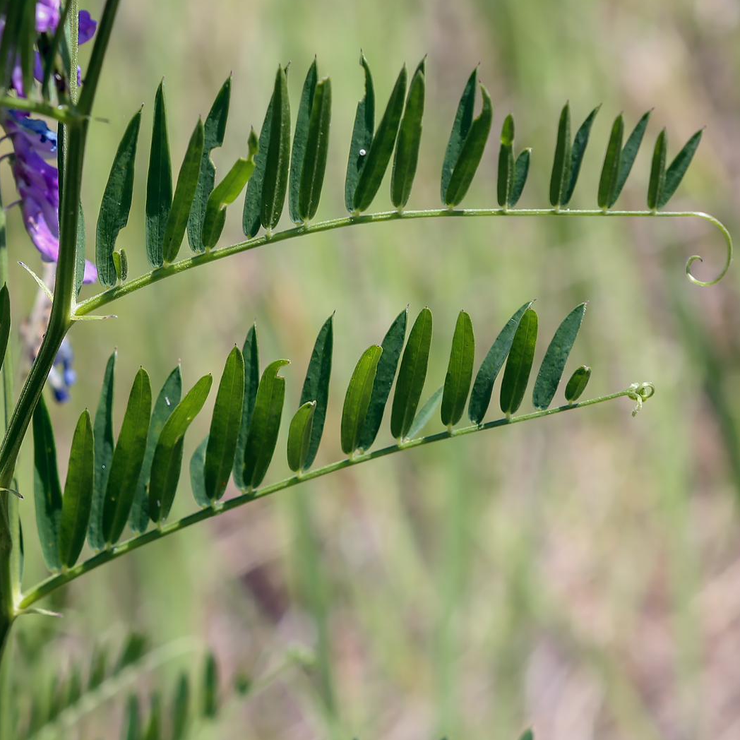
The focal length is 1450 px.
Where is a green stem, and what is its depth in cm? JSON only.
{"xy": [395, 217], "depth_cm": 16.1}
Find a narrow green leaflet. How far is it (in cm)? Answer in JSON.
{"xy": [102, 455], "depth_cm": 17.1}
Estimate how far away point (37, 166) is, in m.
0.163
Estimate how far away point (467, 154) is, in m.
0.169
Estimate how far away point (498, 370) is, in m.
0.172
